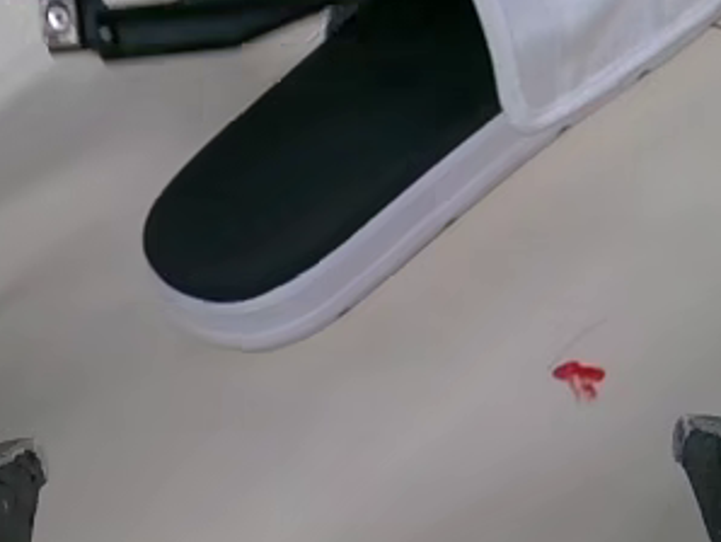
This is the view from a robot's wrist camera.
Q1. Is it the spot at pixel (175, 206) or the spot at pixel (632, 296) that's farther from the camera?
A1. The spot at pixel (175, 206)

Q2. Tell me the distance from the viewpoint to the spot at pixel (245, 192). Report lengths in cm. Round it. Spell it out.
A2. Thirty centimetres

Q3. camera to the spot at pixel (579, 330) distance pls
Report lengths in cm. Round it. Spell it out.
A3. Twenty-five centimetres

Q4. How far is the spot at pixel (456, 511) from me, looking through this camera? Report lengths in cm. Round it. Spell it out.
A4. Twenty-three centimetres

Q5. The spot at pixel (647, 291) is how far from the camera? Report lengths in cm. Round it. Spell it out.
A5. Twenty-six centimetres

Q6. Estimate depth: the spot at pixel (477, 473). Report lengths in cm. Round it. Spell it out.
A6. Twenty-three centimetres

